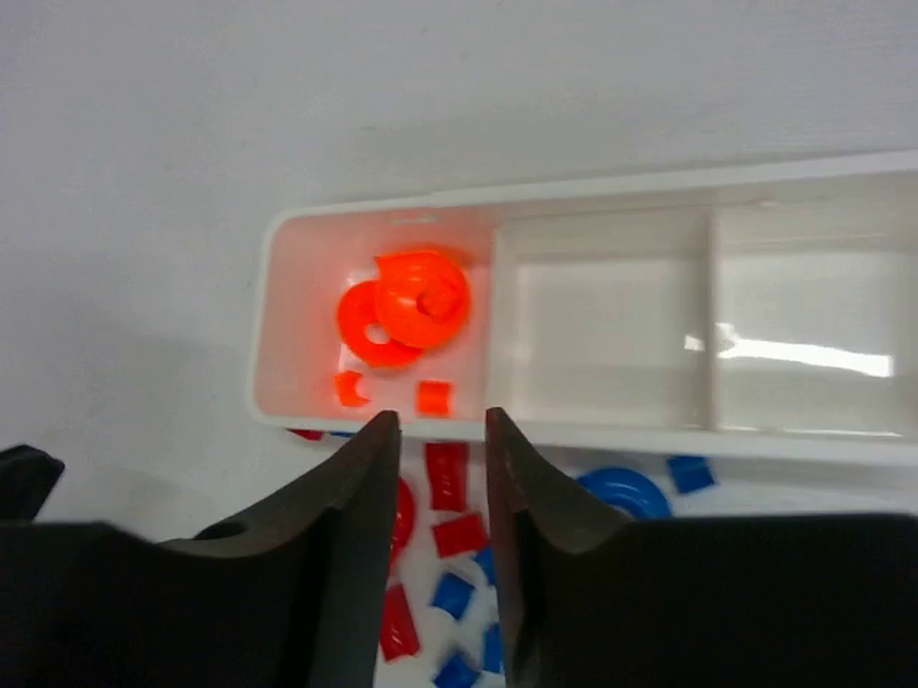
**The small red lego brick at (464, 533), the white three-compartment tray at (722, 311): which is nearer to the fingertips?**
the small red lego brick

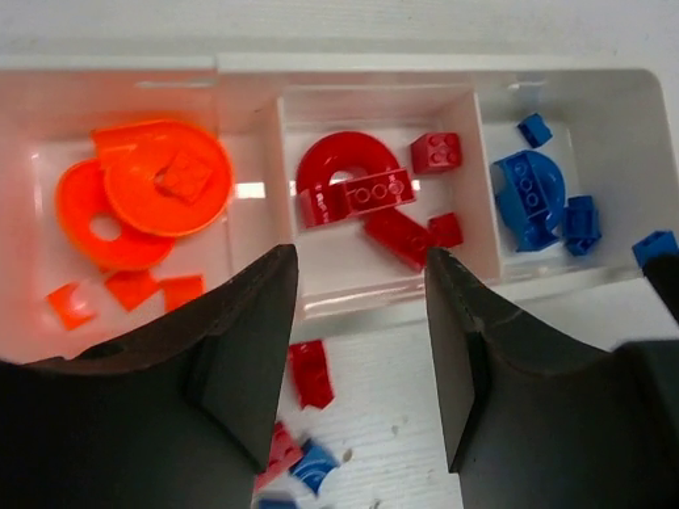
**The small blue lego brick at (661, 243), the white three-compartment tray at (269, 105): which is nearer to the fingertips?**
the white three-compartment tray

